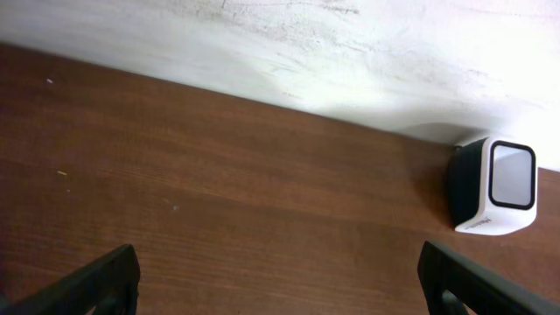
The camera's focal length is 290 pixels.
The z-distance from the camera to the point at x=495, y=290 is 6.6 cm.
The distance between the lens and the point at x=78, y=213 is 30.3 cm.
Relative to the point at x=380, y=17, the point at x=97, y=152 is further back by 5.1 cm.
Along the optical axis, the point at x=492, y=192 is offset behind the point at x=311, y=16 by 6.9 cm.
In camera coordinates, the point at x=309, y=286 has a depth of 32.8 cm.
